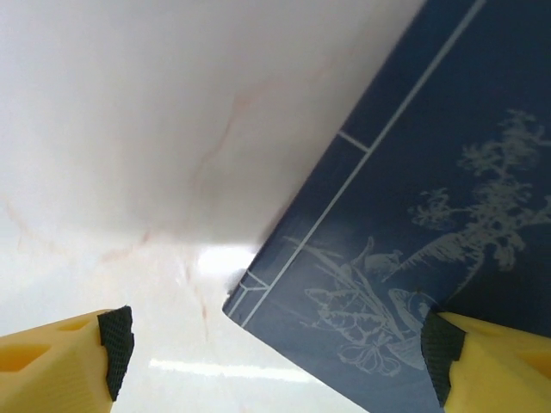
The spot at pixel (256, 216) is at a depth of 0.103 m.
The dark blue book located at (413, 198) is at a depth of 0.087 m.
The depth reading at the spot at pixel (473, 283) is 0.090 m.
